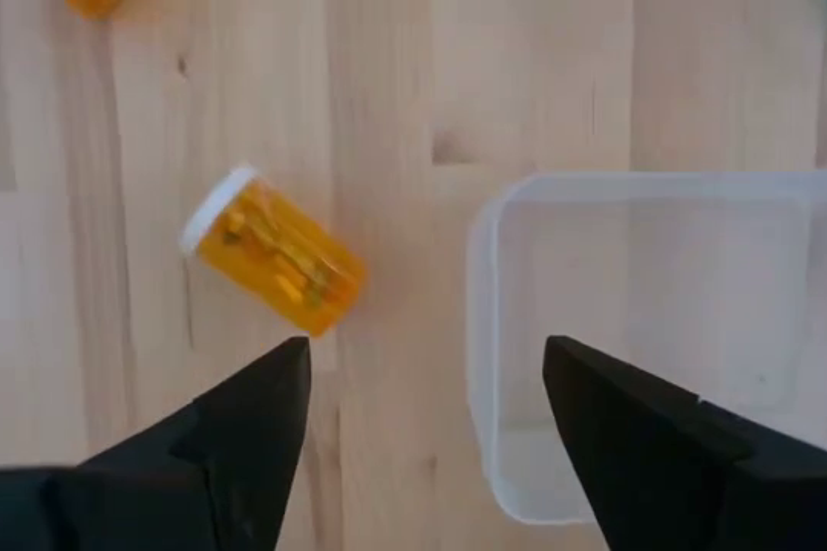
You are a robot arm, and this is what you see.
Direction to move the gripper sideways, toward the white cap at (241,176): left.
Direction to move the gripper sideways, toward the orange bottle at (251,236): left.
best vertical move in the frame to get closer to the white cap at (241,176): up
